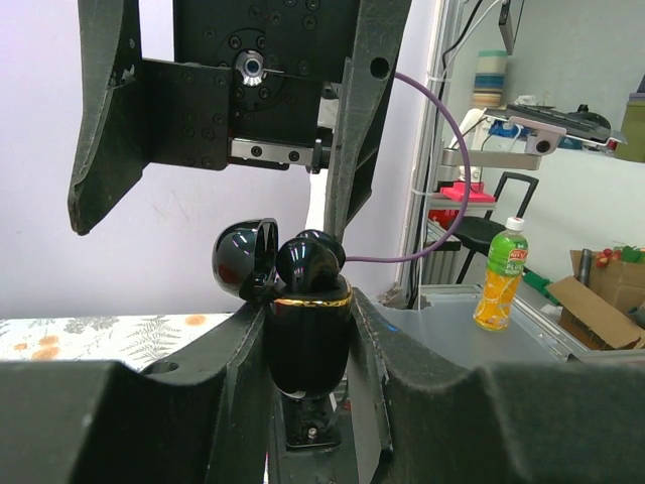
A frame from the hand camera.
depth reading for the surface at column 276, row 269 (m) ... 0.114
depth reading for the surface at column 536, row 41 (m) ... 2.930
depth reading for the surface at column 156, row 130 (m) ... 0.196
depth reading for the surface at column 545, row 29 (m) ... 2.854
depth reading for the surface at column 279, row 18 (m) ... 0.176
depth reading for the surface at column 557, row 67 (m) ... 2.770
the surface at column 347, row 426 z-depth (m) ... 0.528
